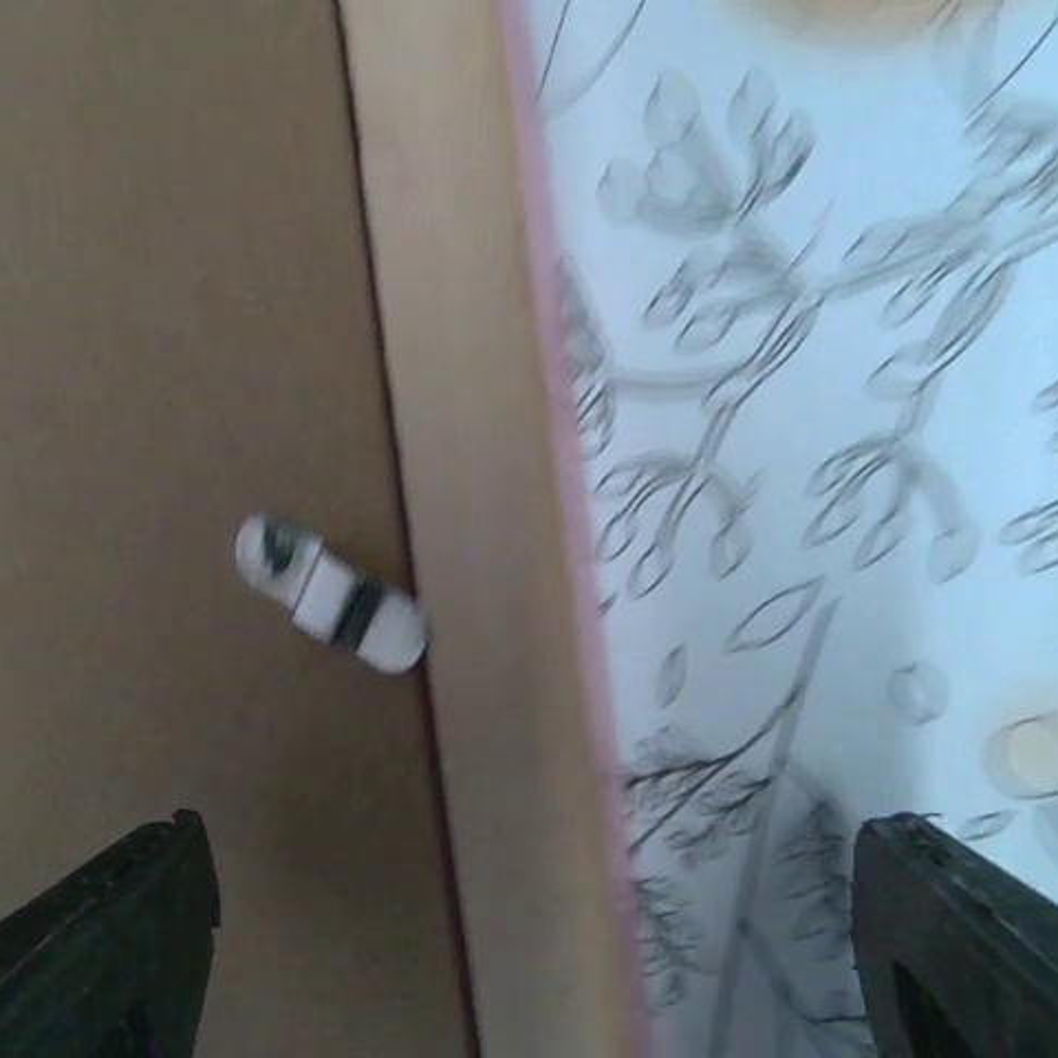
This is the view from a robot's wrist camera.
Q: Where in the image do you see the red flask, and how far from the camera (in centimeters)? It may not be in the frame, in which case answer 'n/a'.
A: n/a
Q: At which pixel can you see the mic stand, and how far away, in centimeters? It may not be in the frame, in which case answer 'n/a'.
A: n/a
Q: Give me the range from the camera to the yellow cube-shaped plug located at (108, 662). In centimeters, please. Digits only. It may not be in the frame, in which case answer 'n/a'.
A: n/a
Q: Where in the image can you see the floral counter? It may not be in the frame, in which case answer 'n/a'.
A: (1006, 331)
